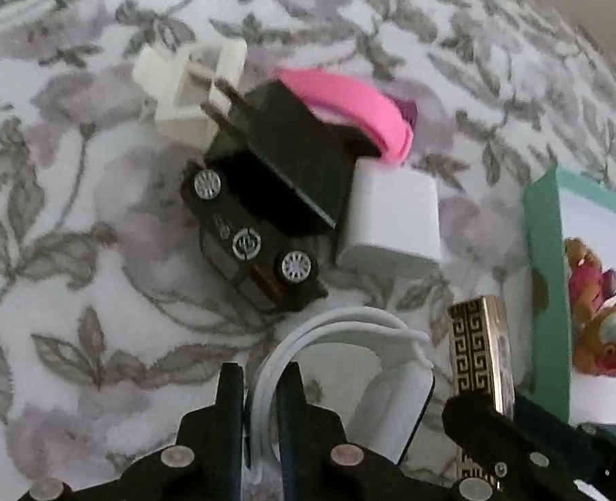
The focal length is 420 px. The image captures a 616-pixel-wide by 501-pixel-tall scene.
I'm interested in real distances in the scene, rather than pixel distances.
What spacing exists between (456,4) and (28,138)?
335mm

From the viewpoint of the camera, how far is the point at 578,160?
0.876ft

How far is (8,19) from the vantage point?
0.192 meters

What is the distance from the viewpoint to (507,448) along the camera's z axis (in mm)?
116

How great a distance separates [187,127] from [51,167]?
6.9 cm

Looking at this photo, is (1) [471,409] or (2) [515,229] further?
(2) [515,229]

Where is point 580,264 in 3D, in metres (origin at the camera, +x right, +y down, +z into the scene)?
(0.156, 0.006, 0.203)

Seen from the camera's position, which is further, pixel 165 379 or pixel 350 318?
pixel 165 379

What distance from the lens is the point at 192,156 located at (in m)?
0.187

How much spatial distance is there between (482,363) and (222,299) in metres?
0.106

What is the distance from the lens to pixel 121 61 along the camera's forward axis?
0.197m

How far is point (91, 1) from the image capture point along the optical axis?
0.689ft

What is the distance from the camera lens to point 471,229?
213 millimetres

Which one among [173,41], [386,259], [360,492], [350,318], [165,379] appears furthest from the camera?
[173,41]

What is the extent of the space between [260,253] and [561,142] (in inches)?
10.05

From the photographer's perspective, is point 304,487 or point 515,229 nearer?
point 304,487

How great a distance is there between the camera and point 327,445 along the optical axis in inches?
3.32

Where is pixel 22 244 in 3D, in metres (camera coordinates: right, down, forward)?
(-0.122, -0.004, 0.151)

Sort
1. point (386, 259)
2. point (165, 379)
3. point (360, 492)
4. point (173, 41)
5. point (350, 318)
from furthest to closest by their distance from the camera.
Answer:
point (173, 41)
point (386, 259)
point (165, 379)
point (350, 318)
point (360, 492)

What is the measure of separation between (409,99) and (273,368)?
18.4 centimetres

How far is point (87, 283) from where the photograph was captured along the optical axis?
154 millimetres

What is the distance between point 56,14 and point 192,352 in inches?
8.94

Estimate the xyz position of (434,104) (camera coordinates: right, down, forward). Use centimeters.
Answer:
(7.8, -8.8, 23.7)
